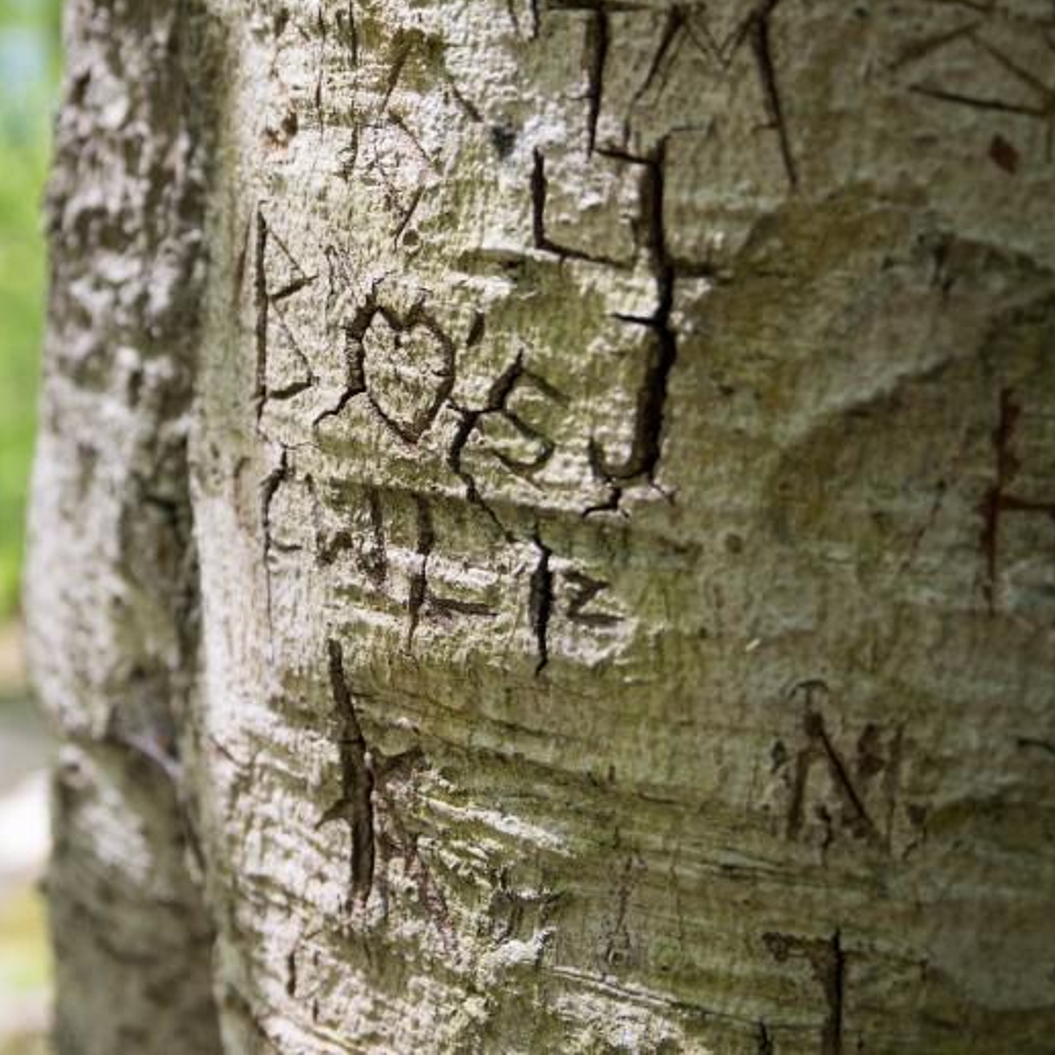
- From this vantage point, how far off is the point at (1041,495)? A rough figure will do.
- 0.77 metres.
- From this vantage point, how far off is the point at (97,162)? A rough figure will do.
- 1.07 metres.
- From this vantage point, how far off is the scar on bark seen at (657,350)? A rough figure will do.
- 0.80 metres.
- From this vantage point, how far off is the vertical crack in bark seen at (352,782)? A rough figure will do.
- 0.89 metres.
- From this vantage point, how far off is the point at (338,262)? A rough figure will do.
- 0.87 metres.
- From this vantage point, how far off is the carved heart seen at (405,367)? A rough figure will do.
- 0.85 metres.
